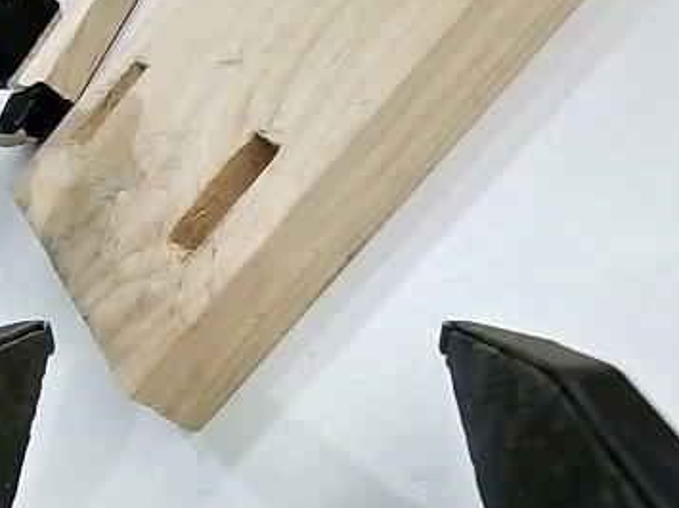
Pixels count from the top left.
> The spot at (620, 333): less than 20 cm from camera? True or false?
True.
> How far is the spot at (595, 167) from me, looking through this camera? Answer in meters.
About 0.13 m.
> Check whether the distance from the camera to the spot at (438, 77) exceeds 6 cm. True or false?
True.
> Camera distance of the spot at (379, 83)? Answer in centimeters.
About 14 cm.
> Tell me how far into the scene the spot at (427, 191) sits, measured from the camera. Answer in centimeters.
About 15 cm.
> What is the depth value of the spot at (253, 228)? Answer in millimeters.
About 136 mm.
